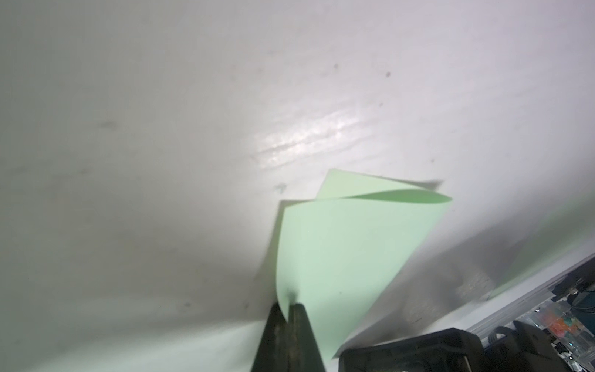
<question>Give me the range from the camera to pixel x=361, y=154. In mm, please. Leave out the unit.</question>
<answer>64</answer>
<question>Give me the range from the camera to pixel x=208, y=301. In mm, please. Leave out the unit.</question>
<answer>81</answer>
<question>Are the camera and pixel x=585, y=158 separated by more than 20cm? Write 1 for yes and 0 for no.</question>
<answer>0</answer>
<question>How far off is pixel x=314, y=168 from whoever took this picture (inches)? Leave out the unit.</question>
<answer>2.4</answer>
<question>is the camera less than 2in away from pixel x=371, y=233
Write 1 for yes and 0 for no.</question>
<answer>0</answer>
